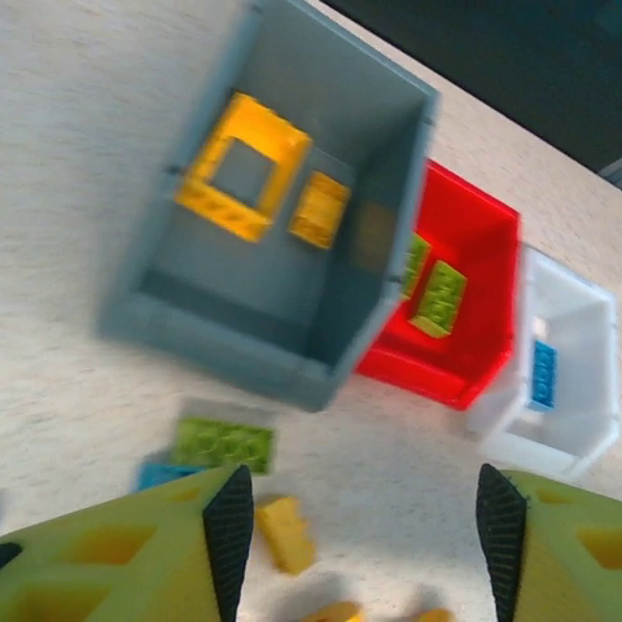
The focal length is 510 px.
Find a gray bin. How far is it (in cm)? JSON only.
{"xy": [224, 342], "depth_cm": 30.9}
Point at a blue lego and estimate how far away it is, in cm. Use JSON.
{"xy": [544, 373], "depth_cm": 49.4}
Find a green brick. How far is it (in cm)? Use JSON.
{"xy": [224, 445], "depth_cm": 33.2}
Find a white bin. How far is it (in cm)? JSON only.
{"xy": [581, 390], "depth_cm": 47.9}
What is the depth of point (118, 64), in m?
0.391
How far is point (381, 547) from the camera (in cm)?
38.4
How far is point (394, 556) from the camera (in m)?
0.388
